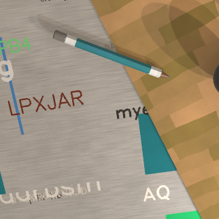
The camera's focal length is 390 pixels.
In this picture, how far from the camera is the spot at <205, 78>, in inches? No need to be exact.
17 inches
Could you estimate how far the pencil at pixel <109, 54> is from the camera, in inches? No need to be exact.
16 inches
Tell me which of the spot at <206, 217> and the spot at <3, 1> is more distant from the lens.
The spot at <206, 217>
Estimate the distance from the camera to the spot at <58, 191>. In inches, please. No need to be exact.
18 inches
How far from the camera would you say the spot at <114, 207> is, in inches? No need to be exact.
19 inches
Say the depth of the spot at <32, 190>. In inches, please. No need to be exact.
18 inches
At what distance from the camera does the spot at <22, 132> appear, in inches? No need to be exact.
17 inches
